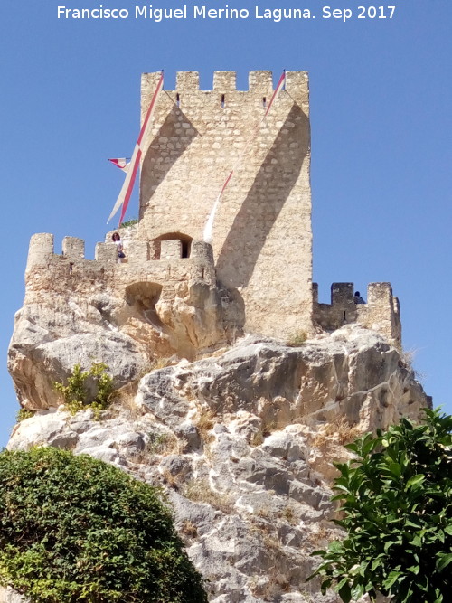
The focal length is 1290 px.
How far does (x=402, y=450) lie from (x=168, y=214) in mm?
11103

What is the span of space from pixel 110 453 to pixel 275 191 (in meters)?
7.55

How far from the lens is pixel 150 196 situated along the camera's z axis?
28.9 metres

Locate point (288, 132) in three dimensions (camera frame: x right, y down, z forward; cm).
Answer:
(143, -386, 2933)

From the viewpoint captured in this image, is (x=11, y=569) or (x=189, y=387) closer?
(x=11, y=569)

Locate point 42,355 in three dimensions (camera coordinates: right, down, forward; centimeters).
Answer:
(-377, 112, 2652)

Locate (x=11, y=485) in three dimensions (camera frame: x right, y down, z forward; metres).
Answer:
(-3.45, 2.96, 20.67)

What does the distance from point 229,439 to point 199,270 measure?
12.6ft

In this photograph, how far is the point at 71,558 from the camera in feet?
65.2

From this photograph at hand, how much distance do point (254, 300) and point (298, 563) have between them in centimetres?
634

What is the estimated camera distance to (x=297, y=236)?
1117 inches

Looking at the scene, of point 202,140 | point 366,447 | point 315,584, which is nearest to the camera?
point 366,447

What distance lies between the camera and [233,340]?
27.3 metres

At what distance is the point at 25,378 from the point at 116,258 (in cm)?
333

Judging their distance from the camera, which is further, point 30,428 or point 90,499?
point 30,428

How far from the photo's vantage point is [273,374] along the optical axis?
26.4m

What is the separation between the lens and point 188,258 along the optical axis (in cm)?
2773

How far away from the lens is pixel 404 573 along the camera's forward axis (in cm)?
1822

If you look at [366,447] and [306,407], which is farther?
[306,407]

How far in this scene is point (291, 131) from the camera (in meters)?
29.3

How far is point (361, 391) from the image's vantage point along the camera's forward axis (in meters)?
26.8

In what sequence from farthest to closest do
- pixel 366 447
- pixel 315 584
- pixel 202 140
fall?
pixel 202 140 → pixel 315 584 → pixel 366 447

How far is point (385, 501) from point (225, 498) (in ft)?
21.3
